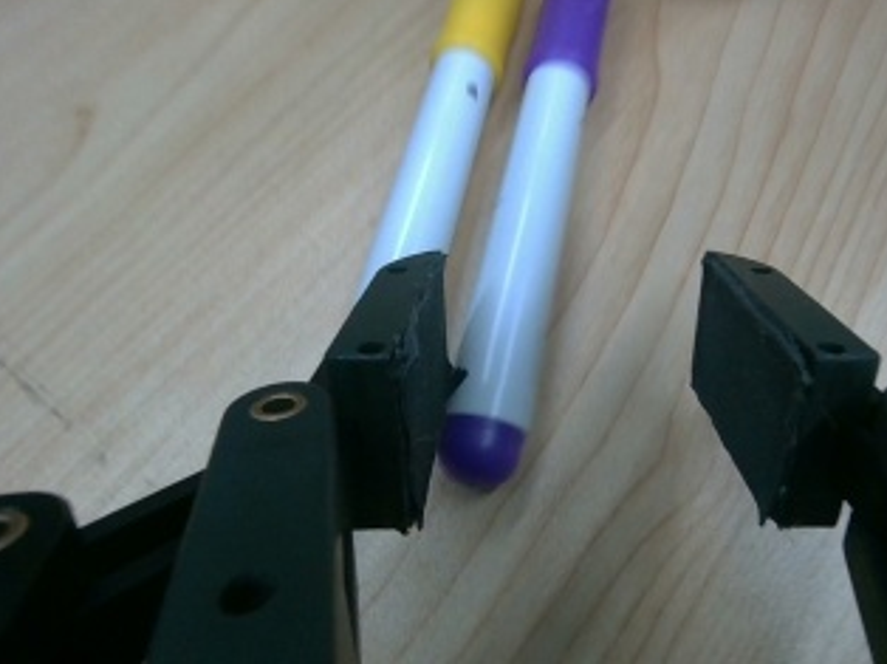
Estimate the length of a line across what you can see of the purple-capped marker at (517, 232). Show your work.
Actual span ~ 1.4 cm
Edge pixels: (491, 227), (563, 242)
Apparent span = sqrt((563 - 491)**2 + (242 - 227)**2) = 74 px
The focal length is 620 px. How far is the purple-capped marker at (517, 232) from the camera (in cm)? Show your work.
Distance from the camera = focal length * actual span / apparent span = 620 * 1.4 / 74 = 11.7 cm
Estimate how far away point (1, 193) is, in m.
0.141
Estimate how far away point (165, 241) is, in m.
0.134
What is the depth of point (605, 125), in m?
0.145
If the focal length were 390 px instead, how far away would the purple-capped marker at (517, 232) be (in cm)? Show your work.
Distance from the camera = focal length * actual span / apparent span = 390 * 1.4 / 74 = 7.4 cm
